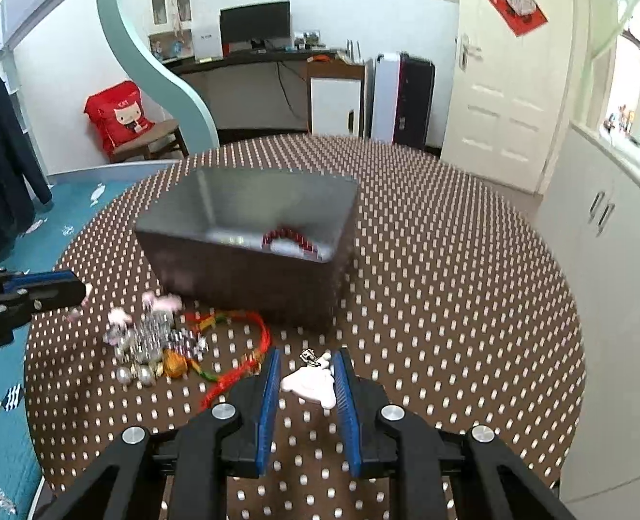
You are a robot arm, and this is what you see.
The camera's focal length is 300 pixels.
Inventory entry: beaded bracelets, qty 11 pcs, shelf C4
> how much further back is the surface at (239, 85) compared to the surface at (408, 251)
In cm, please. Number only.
175.3
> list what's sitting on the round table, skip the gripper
Dark open box, beaded bracelets, red cord, white charm
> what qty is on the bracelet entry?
11 pcs
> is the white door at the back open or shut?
The white door looks shut.
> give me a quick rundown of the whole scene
A gripper is reaching over a round table with a brown and white dotted cover, with a small white charm near its jaws. Bracelets and a dark open box are also on the table. Behind it are a desk with a monitor, a stool with a red cushion, a white door and white cabinets.
